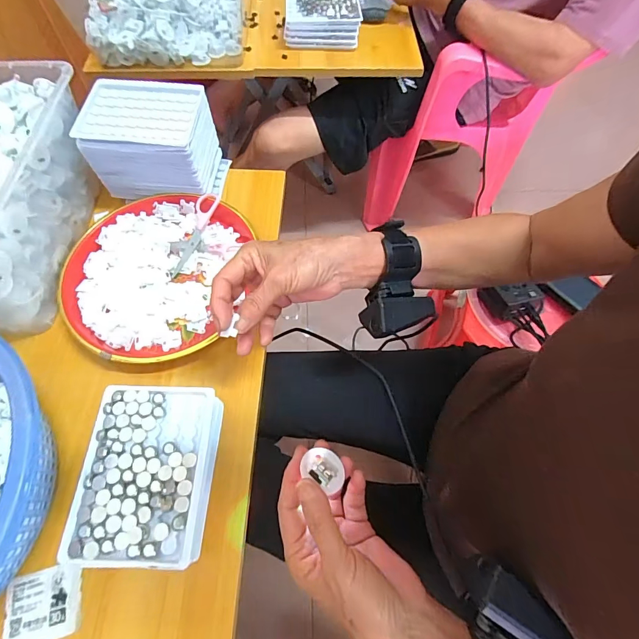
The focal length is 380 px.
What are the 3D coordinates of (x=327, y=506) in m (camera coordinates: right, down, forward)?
(0.005, 0.122, 0.260)

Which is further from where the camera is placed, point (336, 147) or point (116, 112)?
point (336, 147)

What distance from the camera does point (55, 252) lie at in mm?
412

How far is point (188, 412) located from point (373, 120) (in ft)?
2.186

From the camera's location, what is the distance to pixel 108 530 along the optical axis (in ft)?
0.952

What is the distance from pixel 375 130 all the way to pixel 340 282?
0.570 meters

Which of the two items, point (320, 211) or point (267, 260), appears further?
point (320, 211)

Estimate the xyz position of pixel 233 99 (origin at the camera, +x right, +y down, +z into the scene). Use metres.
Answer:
(-0.260, -0.670, 1.088)

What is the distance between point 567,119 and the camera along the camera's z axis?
186.8 centimetres

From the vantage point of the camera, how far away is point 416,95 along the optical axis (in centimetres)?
73.2

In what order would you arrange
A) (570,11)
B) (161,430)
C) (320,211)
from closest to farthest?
(161,430) → (570,11) → (320,211)

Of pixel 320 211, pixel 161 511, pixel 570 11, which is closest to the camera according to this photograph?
pixel 161 511

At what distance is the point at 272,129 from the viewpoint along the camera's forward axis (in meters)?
0.707

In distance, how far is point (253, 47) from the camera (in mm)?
637

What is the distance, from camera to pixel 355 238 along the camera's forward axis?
319mm

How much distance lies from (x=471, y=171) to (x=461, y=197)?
0.106 m

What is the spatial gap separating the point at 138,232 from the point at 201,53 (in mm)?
386

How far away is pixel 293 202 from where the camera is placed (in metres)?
1.112

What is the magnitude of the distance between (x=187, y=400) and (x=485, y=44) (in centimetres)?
73.7

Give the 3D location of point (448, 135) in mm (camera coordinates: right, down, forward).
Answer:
(295, -425, 841)

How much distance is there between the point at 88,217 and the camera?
468 mm

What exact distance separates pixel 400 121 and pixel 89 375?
28.26 inches

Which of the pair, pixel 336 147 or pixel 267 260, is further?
pixel 336 147
